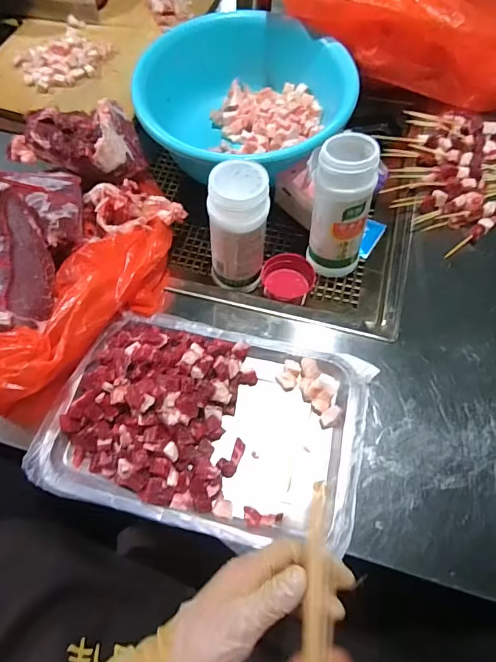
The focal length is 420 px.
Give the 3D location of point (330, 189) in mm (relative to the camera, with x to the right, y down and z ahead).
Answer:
(85, -148, 449)

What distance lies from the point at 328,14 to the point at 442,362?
1.562 ft

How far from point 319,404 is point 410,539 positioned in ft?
0.487

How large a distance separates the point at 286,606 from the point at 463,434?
11.12 inches

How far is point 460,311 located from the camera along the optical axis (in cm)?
51.7

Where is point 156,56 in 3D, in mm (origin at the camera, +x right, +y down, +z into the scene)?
(-125, -369, 563)

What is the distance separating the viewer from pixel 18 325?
0.413m

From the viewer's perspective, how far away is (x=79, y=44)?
658 millimetres

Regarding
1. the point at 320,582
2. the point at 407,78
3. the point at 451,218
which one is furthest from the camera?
the point at 407,78

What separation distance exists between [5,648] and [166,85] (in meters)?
0.685

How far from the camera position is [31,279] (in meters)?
0.428

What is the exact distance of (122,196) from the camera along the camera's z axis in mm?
488

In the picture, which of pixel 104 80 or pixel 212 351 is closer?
pixel 212 351

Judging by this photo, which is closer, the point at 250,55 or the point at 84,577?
the point at 84,577

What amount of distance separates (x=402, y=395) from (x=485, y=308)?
0.158 metres

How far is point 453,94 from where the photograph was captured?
62.3 centimetres

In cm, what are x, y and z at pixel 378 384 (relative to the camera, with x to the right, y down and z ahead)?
(14.1, 5.9, 46.8)

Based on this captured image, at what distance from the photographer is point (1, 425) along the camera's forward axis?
0.437 m

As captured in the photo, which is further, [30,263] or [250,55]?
[250,55]

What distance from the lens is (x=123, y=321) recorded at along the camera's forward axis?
0.476 metres

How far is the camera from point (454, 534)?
407 mm

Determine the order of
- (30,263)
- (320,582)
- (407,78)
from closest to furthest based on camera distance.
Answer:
(320,582), (30,263), (407,78)

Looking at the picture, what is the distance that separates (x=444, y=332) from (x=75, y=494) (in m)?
0.438
